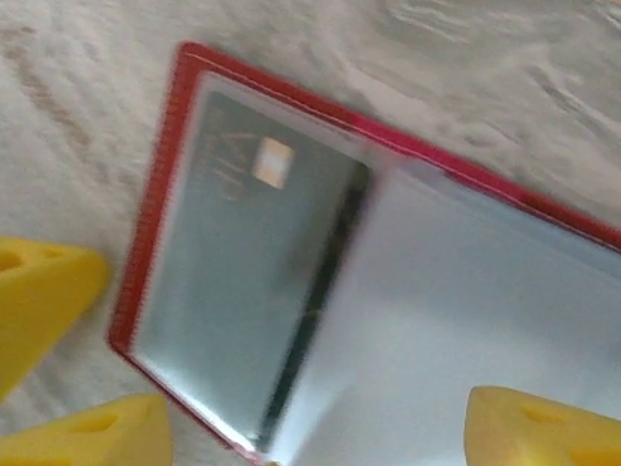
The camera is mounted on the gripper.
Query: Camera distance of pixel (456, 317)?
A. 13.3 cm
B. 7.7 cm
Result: A
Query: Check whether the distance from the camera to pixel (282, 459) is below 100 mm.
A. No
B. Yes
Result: A
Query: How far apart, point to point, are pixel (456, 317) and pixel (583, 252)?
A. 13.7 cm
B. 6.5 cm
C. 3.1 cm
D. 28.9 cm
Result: C
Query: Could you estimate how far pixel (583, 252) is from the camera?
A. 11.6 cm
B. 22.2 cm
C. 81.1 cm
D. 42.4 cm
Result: A
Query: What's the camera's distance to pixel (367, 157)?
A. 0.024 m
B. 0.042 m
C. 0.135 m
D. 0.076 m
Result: C
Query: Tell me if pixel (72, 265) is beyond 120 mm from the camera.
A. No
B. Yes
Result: B
